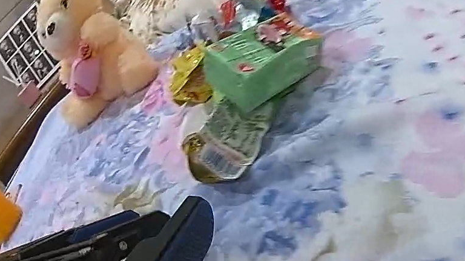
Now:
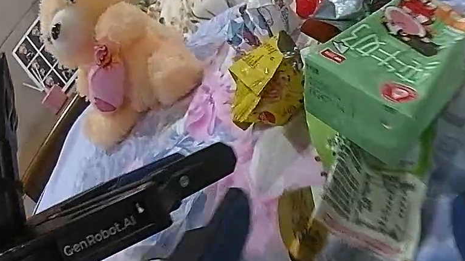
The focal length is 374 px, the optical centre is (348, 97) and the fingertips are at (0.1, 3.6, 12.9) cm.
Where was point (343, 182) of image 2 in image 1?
[219, 119]
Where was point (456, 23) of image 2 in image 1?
[304, 35]
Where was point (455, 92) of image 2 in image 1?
[300, 78]
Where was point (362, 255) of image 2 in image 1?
[224, 161]
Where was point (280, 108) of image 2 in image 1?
[203, 90]
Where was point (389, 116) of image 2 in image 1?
[239, 80]
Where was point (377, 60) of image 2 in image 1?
[243, 52]
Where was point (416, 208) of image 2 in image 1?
[259, 140]
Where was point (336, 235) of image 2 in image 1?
[209, 145]
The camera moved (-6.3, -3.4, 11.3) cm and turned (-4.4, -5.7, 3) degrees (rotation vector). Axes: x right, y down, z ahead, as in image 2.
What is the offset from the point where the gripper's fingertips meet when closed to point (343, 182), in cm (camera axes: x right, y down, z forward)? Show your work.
In image 1: (219, 119)
Lens distortion: small
Without the rotation = (219, 119) rotated by (4.4, 5.7, -3) degrees = (260, 96)
Parallax in y = 96 - 182 = -86 px
Pixels from centre = 96 - 97 = -1 px
Depth = (focal length * move down - pixels from centre * move ahead) / parallax = (374 * (-3.4) - (-1) * 11.3) / (-86) = (-1271.6 - (-11.3)) / (-86) = -1260.3 / (-86) = 14.7 cm
Right of the camera = (x - centre x) * depth / focal length = (343 - 348) * 14.7 / 374 = -0.2 cm
Down from the camera = (y - centre y) * depth / focal length = (182 - 97) * 14.7 / 374 = 3.3 cm
Offset = (right, down, depth) - fingertips = (-0.2, 3.3, 14.7) - (0.1, 3.6, 12.9) = (-0.3, -0.3, 1.8) cm
Is that point where the fingertips would close? no
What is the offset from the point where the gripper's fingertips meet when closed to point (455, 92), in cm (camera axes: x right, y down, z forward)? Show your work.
In image 1: (300, 78)
Lens distortion: small
Without the rotation = (300, 78) rotated by (4.4, 5.7, -3) degrees = (336, 51)
Parallax in x = 336 - 455 = -119 px
Pixels from centre = 336 - 348 = -12 px
Depth = (focal length * move right - pixels from centre * move ahead) / parallax = (374 * (-6.3) - (-12) * 11.3) / (-119) = (-2356.2 - (-135.6)) / (-119) = -2220.6 / (-119) = 18.7 cm
Right of the camera ≈ 5.5 cm
Down from the camera ≈ -0.3 cm
Offset = (right, down, depth) - fingertips = (5.5, -0.3, 18.7) - (0.1, 3.6, 12.9) = (5.4, -3.9, 5.8) cm
Is that point where the fingertips would close? no
